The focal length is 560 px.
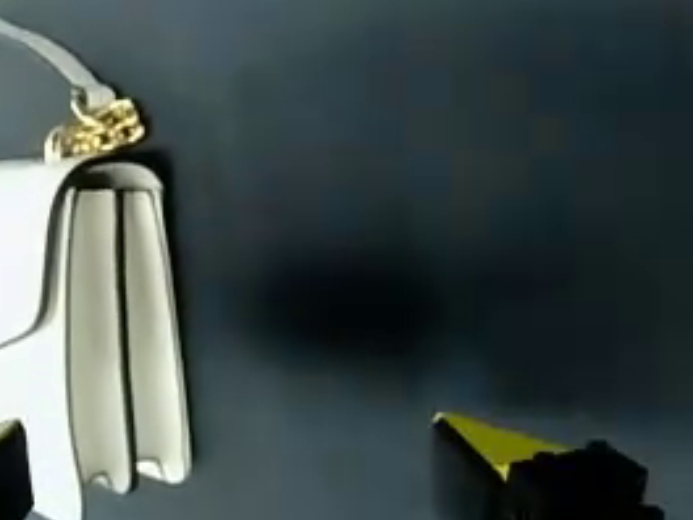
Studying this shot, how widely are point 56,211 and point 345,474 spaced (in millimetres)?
129

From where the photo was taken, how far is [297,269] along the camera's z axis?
176mm

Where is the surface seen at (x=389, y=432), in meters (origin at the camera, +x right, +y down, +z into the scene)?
(0.015, 0.054, 0.170)

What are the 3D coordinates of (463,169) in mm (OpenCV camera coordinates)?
(32, -24, 148)

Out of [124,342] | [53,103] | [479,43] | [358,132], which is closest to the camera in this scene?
[479,43]

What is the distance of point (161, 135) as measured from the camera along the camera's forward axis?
193 mm

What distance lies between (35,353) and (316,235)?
0.102m

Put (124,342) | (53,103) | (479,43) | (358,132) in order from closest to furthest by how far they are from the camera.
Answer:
(479,43) < (358,132) < (124,342) < (53,103)

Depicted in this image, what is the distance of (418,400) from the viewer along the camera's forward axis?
165mm

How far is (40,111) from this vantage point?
225mm

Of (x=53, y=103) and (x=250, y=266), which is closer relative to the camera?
(x=250, y=266)

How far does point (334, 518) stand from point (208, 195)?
124 mm

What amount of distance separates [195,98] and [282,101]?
36 mm

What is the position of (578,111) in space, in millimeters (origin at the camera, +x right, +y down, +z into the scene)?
(61, -36, 131)

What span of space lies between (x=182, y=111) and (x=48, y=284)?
0.077 metres

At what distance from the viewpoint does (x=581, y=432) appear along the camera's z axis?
0.143 m

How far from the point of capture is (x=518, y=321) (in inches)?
5.83

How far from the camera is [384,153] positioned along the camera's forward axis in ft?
0.516

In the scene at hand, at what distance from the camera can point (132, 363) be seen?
189 millimetres

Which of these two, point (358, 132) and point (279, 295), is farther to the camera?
point (279, 295)

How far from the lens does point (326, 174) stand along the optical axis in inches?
6.55

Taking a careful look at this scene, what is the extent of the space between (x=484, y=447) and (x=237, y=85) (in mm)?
135

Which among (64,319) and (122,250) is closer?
(64,319)
